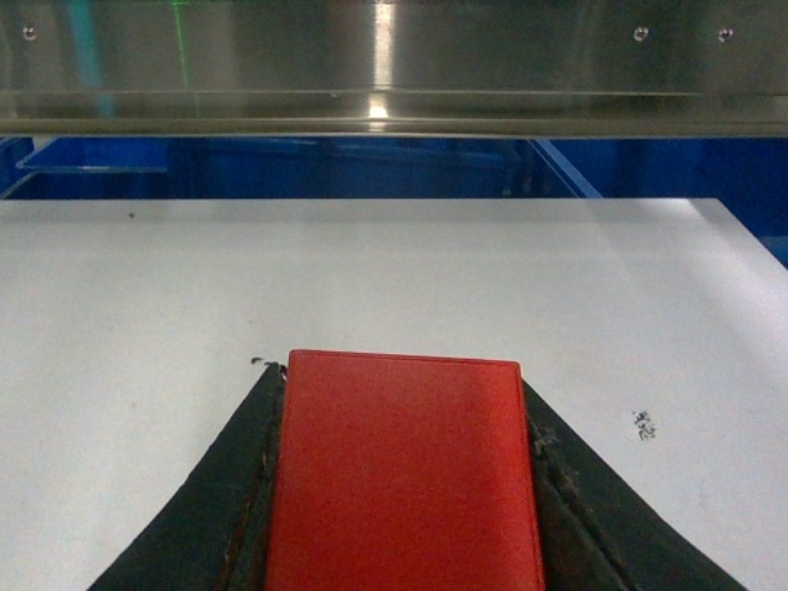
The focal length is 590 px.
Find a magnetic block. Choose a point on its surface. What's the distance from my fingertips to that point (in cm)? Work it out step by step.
Where the fingertips would meet: pixel (387, 388), depth ≈ 10.1 cm
Magnetic block: pixel (401, 468), depth ≈ 7.5 cm
Forward = object depth - fingertip depth = 7.5 - 10.1 = -2.6 cm
Right of the fingertips ≈ -0.1 cm
Down from the fingertips ≈ 0.4 cm
Total distance = √(forward² + right² + down²) = √((-2.6)² + (-0.1)² + 0.4²) = 2.6 cm
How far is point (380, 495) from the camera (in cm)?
7.3
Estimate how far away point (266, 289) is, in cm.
41.0
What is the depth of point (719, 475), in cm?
29.8
